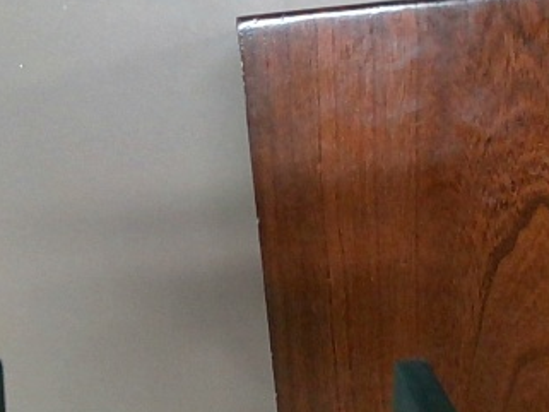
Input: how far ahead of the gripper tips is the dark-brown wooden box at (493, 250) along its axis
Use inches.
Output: 7.9 in
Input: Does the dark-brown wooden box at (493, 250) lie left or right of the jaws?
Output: right
